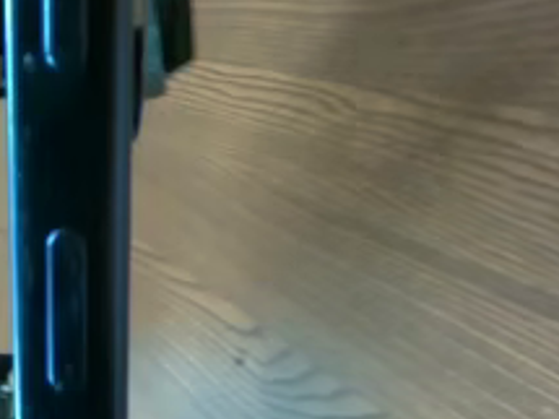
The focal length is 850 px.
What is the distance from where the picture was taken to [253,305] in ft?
1.902

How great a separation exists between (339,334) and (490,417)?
0.383ft

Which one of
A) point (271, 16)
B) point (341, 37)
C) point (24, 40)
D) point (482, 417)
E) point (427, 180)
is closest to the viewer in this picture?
point (24, 40)

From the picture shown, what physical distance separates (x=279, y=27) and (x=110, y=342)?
1.805 ft

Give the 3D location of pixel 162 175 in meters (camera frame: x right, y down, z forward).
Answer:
(-0.101, -0.029, 0.725)

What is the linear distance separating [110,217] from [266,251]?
51.4 centimetres

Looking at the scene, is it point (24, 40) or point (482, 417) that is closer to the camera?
point (24, 40)

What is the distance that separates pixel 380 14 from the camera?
50.6cm

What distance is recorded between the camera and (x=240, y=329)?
589 mm

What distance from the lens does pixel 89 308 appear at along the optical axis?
0.060 meters

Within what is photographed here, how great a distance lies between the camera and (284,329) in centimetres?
54.4

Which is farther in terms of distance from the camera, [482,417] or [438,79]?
[438,79]

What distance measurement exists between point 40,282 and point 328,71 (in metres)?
0.491

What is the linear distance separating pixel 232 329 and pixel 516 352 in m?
0.242

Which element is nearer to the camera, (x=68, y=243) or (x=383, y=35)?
(x=68, y=243)

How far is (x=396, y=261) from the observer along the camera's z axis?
1.533 ft

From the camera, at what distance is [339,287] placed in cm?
50.4

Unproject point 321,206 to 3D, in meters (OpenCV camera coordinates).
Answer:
(0.023, -0.001, 0.529)

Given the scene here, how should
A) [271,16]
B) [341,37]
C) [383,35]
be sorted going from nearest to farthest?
[383,35] → [341,37] → [271,16]

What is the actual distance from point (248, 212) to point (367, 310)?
148 mm

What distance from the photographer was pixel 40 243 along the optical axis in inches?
2.28

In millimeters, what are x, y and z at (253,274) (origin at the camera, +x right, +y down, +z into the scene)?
(-19, 45, 585)

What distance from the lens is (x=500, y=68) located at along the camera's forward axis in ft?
1.401
